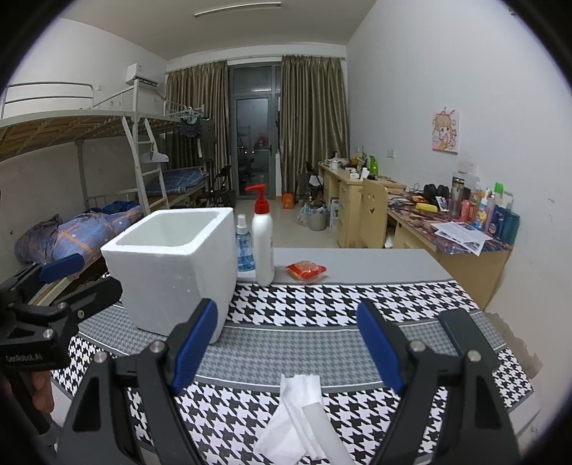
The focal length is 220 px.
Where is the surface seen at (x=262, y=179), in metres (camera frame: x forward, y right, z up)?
(3.899, -0.448, 1.183)

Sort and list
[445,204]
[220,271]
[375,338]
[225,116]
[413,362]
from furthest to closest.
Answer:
[225,116], [445,204], [220,271], [375,338], [413,362]

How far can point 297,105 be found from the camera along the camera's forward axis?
3.18 m

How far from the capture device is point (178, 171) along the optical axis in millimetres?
3285

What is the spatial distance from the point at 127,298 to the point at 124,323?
9.2cm

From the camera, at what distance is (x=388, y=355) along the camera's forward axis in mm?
75

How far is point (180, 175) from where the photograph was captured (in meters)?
3.18

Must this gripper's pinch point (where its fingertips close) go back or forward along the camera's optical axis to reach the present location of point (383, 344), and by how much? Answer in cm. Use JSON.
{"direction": "back", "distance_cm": 4.9}

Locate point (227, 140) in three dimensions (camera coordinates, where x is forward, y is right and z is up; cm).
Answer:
(342.2, -103.5, 180.0)

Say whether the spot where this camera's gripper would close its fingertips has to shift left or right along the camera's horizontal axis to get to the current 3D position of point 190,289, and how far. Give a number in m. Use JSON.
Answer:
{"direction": "left", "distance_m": 0.119}

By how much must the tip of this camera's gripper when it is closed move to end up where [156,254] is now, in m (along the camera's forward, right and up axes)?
(0.099, -0.156, 0.023)

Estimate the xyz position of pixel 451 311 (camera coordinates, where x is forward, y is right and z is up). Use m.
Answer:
(0.315, 0.314, -0.129)

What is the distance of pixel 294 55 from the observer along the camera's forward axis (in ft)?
8.99

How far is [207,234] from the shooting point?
276 millimetres

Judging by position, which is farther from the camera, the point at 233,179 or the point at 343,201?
the point at 233,179

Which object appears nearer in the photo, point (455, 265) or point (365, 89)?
point (455, 265)

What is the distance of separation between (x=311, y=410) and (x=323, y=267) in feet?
0.99

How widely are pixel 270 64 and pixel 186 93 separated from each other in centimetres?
158.9

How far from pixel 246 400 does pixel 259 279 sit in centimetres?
24.8

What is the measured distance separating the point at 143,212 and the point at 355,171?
6.784ft

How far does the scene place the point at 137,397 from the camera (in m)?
0.19

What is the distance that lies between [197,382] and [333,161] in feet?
9.31

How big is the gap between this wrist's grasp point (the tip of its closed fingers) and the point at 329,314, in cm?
26.0

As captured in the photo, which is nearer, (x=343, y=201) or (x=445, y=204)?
(x=445, y=204)

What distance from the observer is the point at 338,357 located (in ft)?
0.91

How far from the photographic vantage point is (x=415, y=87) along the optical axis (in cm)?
125.0

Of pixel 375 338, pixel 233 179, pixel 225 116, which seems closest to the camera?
pixel 375 338
